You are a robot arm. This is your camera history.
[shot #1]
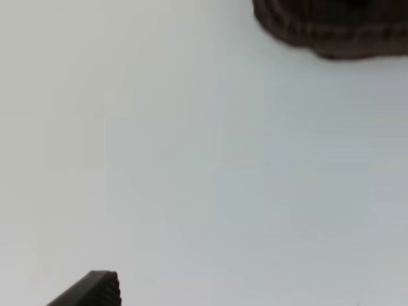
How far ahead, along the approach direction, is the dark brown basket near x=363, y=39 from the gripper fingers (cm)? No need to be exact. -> about 19 centimetres
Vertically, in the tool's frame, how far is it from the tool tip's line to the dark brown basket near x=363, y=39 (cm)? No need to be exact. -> 3 centimetres up
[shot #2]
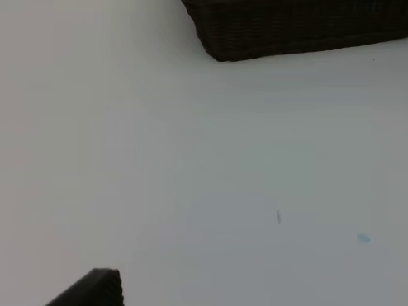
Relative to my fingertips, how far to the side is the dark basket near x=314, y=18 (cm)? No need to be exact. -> 4 centimetres right
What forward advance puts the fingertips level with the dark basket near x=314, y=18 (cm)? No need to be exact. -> about 40 centimetres
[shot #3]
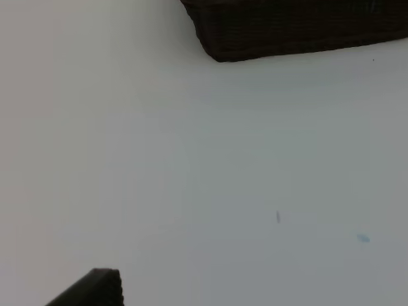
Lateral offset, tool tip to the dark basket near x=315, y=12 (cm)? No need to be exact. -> 4 centimetres right
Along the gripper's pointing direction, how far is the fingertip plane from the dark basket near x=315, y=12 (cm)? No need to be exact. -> about 39 centimetres
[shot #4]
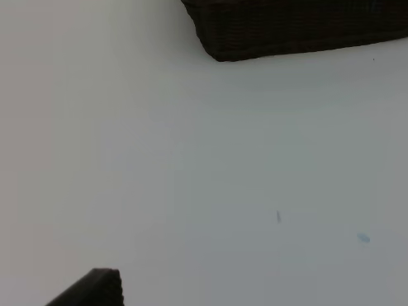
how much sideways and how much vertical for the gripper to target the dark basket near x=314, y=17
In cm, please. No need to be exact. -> 4 centimetres right, 1 centimetre up
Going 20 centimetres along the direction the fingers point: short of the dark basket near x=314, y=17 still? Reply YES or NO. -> YES
